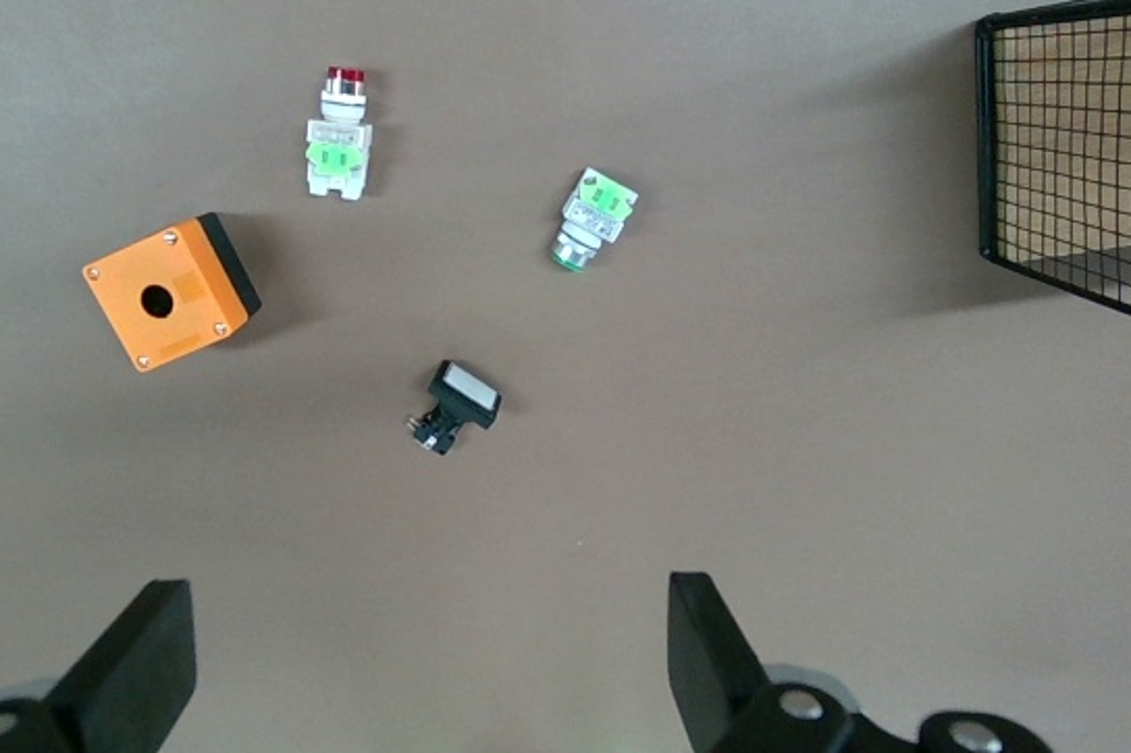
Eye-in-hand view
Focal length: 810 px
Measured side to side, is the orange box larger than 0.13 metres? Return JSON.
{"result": false}
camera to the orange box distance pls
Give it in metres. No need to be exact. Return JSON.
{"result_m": 0.50}
